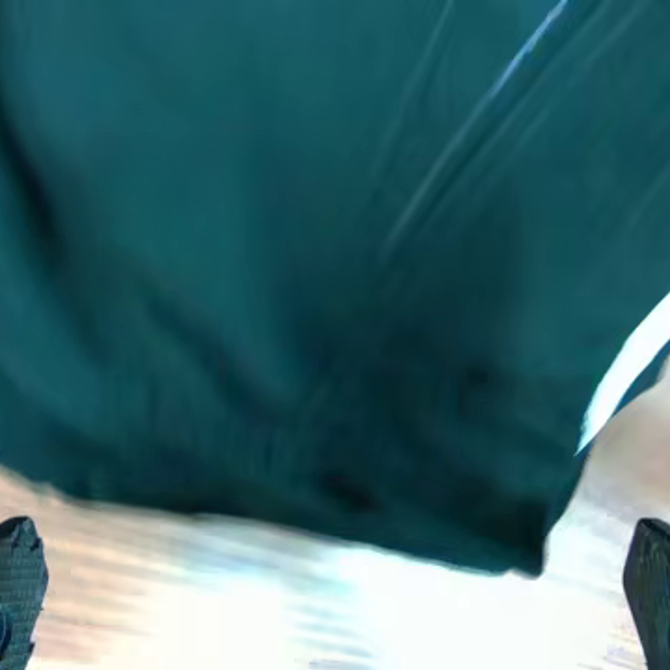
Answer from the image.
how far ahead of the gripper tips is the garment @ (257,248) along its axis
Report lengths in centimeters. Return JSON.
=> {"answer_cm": 10.3}
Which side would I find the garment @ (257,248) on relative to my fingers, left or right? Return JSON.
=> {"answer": "left"}
